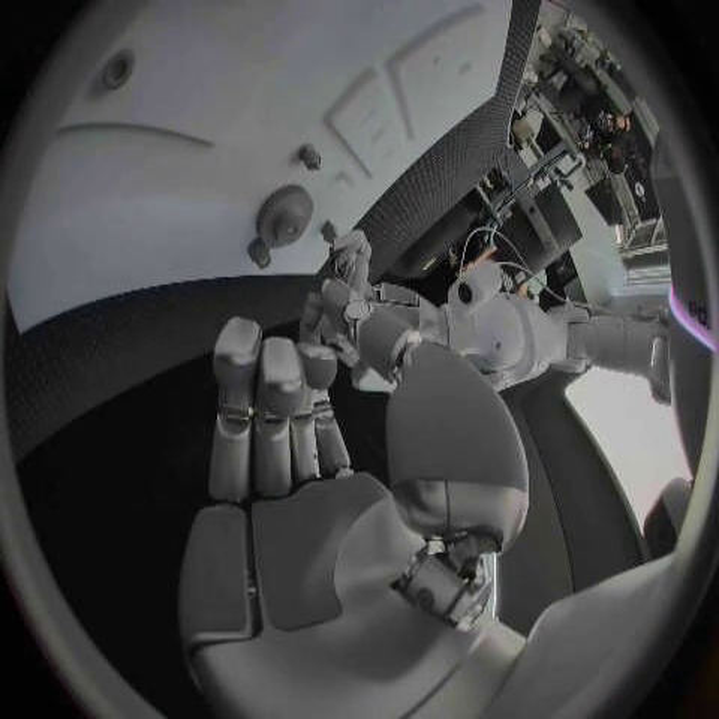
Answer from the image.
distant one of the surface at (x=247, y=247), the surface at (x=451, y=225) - the surface at (x=451, y=225)
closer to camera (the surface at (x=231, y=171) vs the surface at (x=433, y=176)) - the surface at (x=231, y=171)
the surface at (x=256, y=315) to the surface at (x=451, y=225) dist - 1355 mm
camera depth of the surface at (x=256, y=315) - 322 mm
